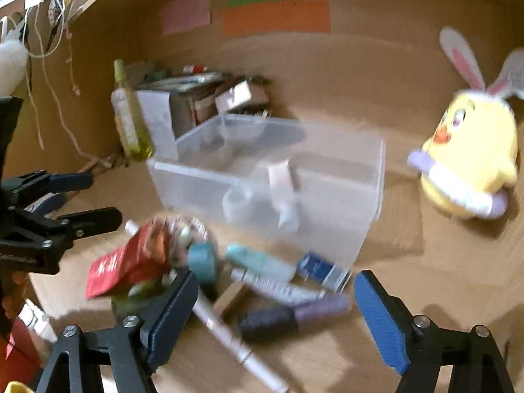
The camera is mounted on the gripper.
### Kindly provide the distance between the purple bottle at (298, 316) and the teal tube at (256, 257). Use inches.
Approx. 3.0in

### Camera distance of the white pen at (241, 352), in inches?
Approx. 5.8in

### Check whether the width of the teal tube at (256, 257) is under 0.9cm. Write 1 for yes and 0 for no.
0

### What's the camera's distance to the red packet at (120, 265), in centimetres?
Approx. 19.6cm

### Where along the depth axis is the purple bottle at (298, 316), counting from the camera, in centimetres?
Approx. 16.3cm

